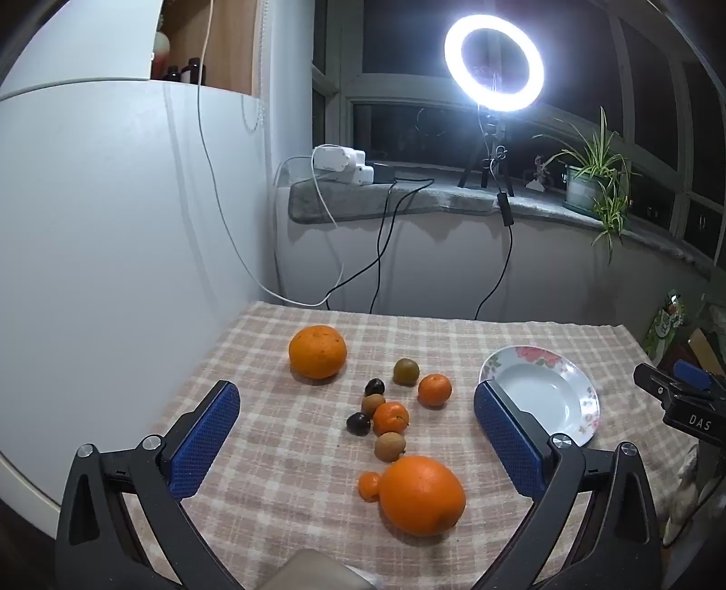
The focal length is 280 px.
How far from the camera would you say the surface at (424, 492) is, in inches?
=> Around 6.5 in.
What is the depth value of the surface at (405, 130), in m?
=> Around 1.086 m.
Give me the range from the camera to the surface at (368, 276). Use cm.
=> Around 61.8 cm.
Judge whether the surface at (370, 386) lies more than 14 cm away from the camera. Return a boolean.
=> True
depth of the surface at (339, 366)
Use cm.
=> Around 34.2 cm.
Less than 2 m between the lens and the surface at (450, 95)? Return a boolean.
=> True
